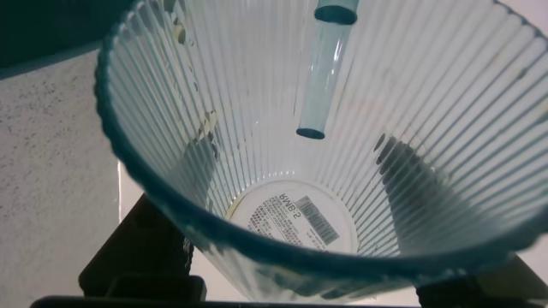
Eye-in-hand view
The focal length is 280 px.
Looking at this photo, what's the depth of point 20,137?
A. 38.9 centimetres
B. 14.5 centimetres
C. 23.8 centimetres
D. 8.9 centimetres

C. 23.8 centimetres

Estimate depth: point 64,233.
A. 89.4 centimetres
B. 42.3 centimetres

B. 42.3 centimetres

How much more remote from the camera is point 50,154 than point 27,97?
A. 3.6 centimetres
B. 6.6 centimetres
C. 2.0 centimetres
D. 1.1 centimetres

B. 6.6 centimetres

Find the distance between point 14,266 and the camera.
A. 34.6 centimetres
B. 50.3 centimetres
C. 23.8 centimetres

A. 34.6 centimetres

Point 20,137 to point 88,96, how far?
A. 12.6 centimetres
B. 7.5 centimetres

B. 7.5 centimetres

